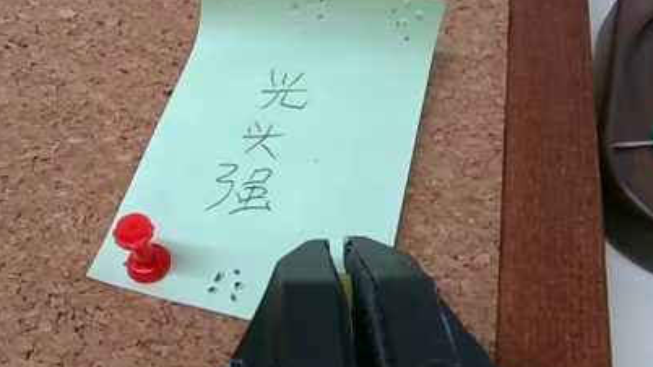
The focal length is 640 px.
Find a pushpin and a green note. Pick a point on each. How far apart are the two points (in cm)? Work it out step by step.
Pushpin: at (148, 259), depth ~ 11.0 cm
Green note: at (283, 145), depth ~ 12.7 cm
Gap in the image plane ~ 3.2 cm
Depth gap = 12.7 - 11.0 = 1.7 cm
Straight-line distance = sqrt(gap in the image plane**2 + depth gap**2) = sqrt(3.2**2 + 1.7**2) = 3.6 cm
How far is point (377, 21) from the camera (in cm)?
13.9
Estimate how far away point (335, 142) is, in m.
0.127
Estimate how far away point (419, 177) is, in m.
0.124
